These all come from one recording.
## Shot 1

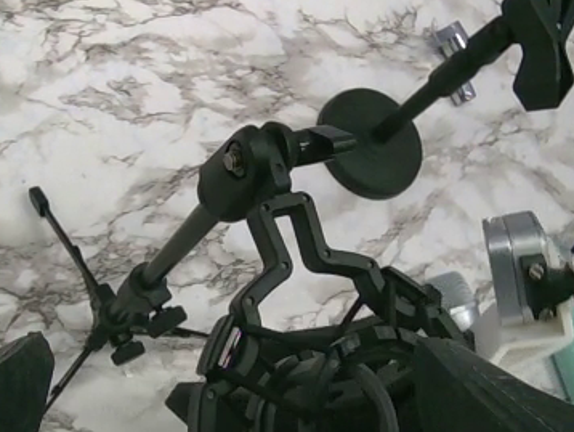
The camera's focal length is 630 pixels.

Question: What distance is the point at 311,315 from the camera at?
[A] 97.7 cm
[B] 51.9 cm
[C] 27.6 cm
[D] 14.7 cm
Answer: B

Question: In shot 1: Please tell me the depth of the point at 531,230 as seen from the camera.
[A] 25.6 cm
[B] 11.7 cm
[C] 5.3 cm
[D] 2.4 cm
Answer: A

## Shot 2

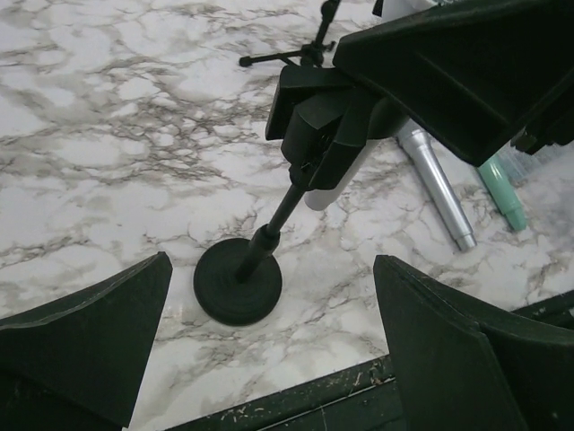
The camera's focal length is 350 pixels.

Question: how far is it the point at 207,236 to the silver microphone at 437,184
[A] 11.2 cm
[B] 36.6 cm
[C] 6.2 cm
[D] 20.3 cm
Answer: B

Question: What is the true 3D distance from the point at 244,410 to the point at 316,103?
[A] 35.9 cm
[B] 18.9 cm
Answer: A

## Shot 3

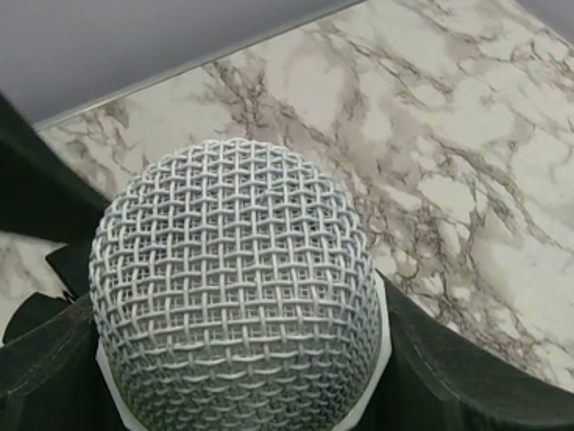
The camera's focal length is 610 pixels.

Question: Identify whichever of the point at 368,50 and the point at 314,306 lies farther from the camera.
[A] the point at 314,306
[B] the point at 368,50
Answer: B

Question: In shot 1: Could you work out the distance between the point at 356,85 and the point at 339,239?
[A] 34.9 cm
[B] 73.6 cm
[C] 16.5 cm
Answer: C

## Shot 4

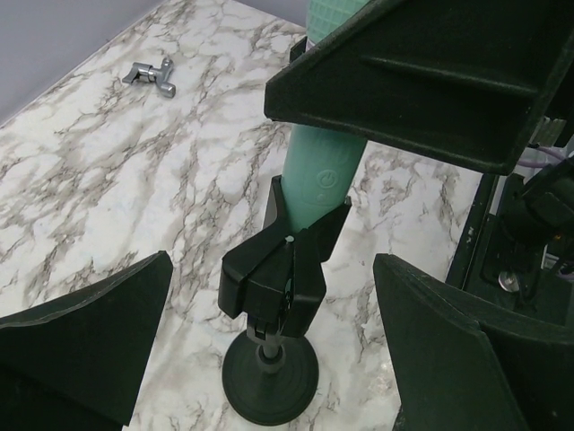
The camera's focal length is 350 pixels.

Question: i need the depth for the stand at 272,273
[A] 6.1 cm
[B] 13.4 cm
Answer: B

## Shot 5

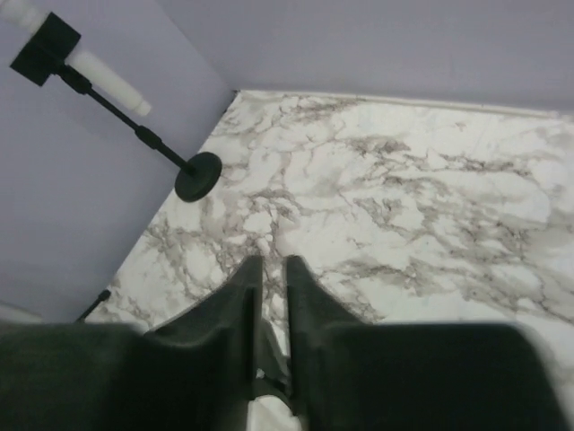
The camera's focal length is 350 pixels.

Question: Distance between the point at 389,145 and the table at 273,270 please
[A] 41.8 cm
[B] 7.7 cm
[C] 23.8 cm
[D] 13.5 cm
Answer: C

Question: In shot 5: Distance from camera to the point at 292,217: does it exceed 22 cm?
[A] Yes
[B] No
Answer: A

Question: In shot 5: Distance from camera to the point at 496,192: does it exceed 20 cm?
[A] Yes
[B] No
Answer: A

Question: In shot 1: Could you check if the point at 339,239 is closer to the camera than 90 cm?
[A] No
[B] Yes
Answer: B

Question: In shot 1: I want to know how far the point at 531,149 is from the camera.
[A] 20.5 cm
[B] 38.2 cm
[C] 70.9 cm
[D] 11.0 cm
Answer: C

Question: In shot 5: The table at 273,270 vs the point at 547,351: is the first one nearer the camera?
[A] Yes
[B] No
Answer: B

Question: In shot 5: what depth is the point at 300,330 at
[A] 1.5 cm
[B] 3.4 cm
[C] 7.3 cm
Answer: C

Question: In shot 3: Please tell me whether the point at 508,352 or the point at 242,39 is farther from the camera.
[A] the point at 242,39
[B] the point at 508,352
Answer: A

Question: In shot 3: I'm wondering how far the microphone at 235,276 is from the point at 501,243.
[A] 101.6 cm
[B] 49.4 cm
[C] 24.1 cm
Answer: B

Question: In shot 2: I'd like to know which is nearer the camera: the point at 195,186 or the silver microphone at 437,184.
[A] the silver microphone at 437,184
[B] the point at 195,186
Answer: B

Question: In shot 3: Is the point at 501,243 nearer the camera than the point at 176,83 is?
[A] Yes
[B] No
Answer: A

